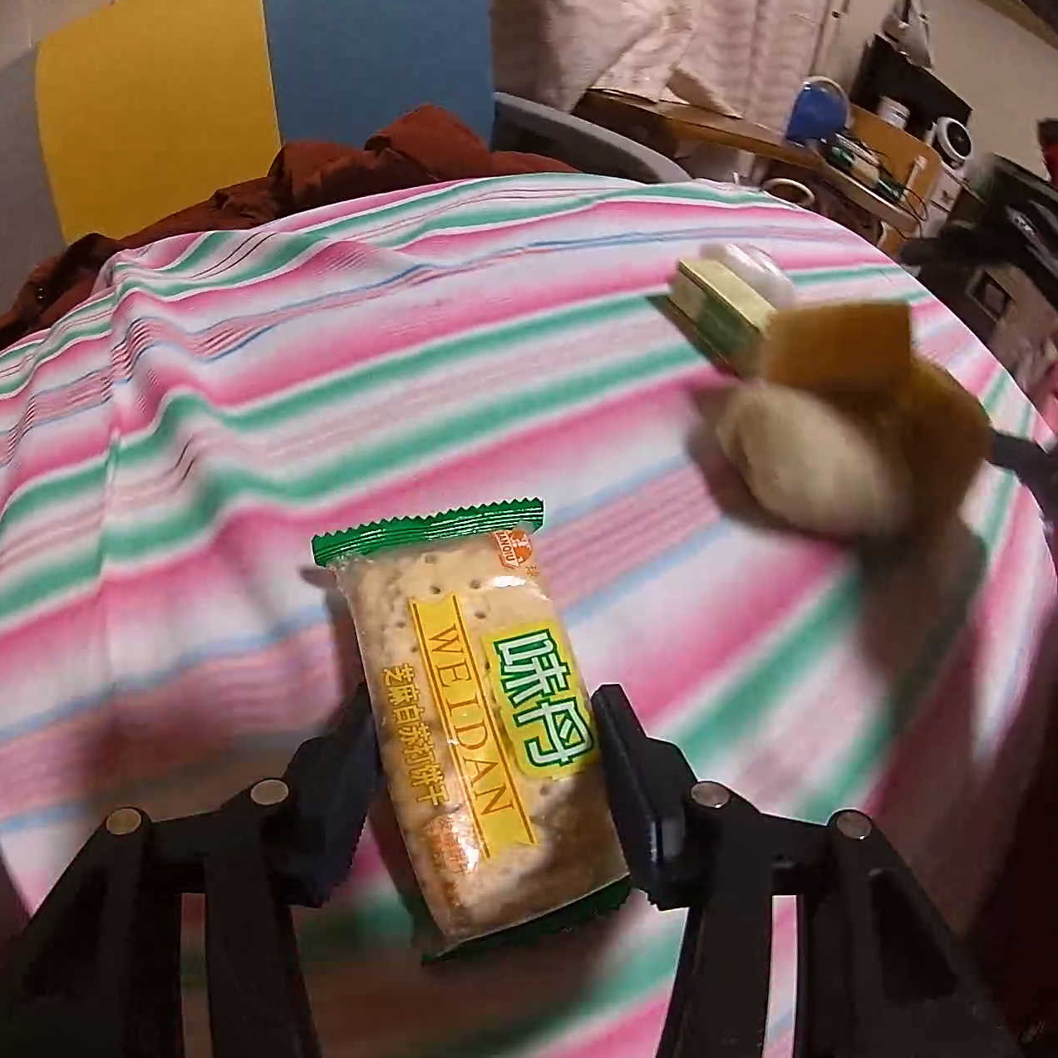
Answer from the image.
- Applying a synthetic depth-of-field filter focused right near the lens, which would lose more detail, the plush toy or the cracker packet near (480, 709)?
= the plush toy
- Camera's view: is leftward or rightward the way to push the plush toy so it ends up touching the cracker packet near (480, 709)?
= leftward
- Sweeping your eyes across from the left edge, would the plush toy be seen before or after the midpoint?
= after
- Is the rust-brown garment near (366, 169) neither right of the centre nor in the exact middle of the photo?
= yes
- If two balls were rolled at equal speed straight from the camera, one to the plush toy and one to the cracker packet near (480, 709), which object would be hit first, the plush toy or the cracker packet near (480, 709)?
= the cracker packet
